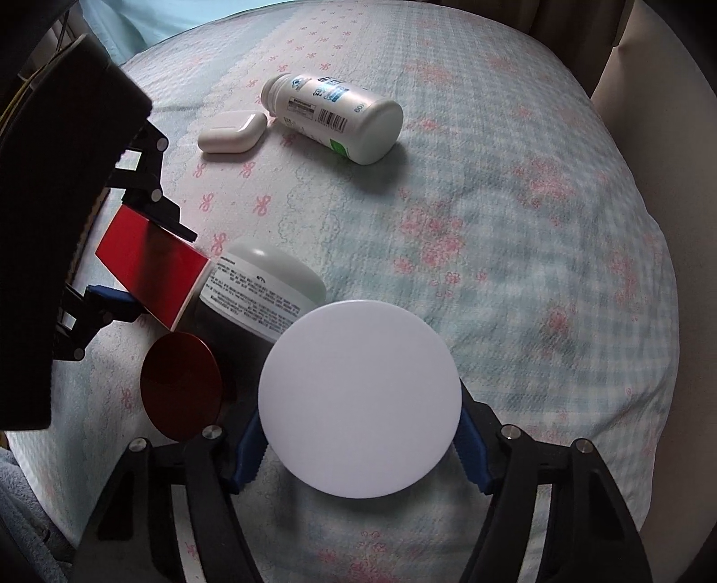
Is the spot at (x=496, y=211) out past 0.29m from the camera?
no
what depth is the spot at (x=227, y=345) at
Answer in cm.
13.9cm
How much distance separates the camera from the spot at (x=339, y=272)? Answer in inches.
5.8in
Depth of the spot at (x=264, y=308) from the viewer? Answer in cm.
10.2cm
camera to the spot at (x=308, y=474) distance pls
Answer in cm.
7.6cm
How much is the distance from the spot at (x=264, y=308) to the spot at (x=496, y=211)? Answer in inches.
5.8in
